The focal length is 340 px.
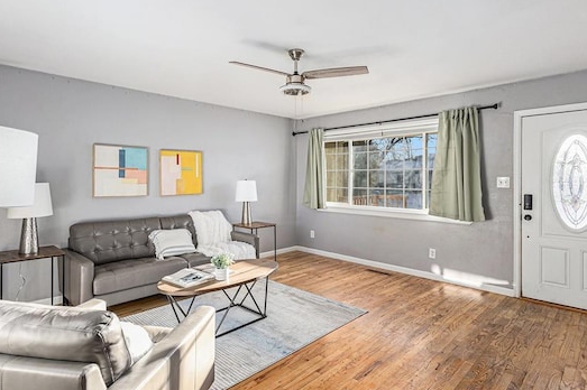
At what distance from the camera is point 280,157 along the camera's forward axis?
243 inches

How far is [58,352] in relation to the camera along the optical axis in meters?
1.20

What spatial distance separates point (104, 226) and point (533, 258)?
490 centimetres

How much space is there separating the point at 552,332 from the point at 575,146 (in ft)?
6.29

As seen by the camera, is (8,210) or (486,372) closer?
(486,372)

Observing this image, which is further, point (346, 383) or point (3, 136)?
point (346, 383)

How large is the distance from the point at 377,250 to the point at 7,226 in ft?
15.3

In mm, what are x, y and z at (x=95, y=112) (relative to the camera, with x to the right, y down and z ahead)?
(-2367, -992, 3902)

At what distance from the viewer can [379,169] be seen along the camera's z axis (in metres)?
5.33

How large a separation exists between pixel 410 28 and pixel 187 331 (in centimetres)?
255

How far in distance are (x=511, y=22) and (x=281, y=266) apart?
4.12 meters

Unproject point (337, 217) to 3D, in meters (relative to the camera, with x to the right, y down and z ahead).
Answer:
(0.74, 0.38, 5.81)

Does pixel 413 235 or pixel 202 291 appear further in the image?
pixel 413 235

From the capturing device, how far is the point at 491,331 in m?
3.18

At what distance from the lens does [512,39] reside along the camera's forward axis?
2.74 metres

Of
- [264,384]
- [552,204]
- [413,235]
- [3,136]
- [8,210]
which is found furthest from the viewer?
[413,235]

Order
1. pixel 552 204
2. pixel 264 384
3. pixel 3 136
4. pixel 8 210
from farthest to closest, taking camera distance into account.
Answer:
pixel 552 204
pixel 8 210
pixel 264 384
pixel 3 136

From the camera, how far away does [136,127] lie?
4254 millimetres

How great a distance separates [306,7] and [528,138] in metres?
3.13

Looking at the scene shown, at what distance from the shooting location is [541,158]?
380 cm

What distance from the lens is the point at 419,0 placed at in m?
2.11

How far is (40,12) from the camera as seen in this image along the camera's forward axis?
2.20 metres

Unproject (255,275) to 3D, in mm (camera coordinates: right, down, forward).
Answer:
(-354, 730, 3120)
